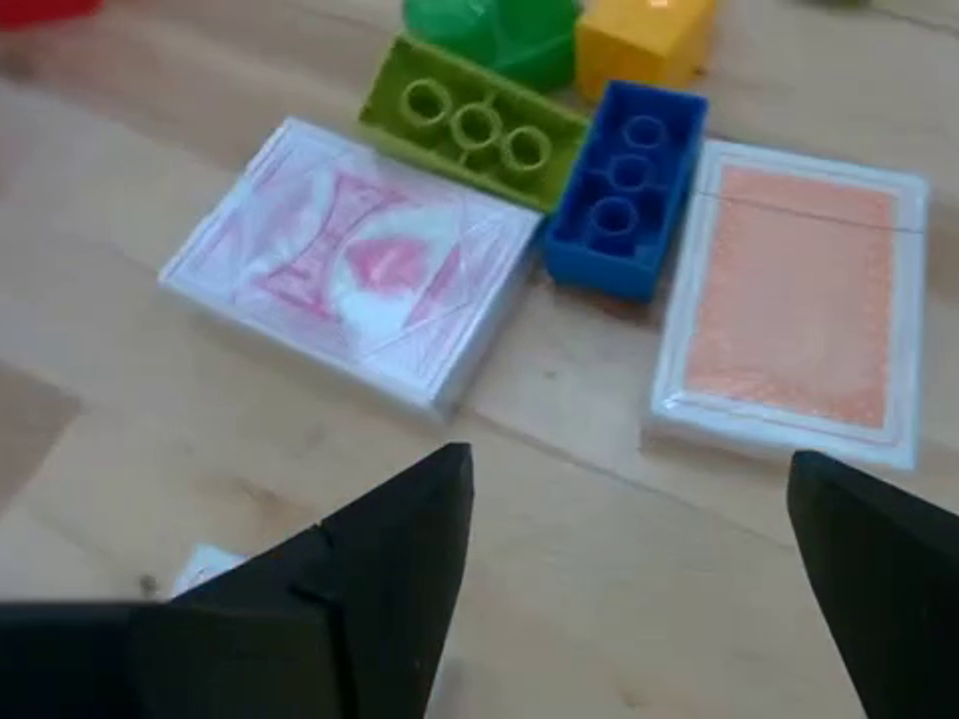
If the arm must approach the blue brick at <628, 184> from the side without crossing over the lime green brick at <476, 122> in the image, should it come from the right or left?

Right.

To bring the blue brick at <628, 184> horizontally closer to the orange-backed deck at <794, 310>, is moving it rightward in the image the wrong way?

No.

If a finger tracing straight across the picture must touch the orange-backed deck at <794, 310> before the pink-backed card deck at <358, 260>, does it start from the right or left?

Right.

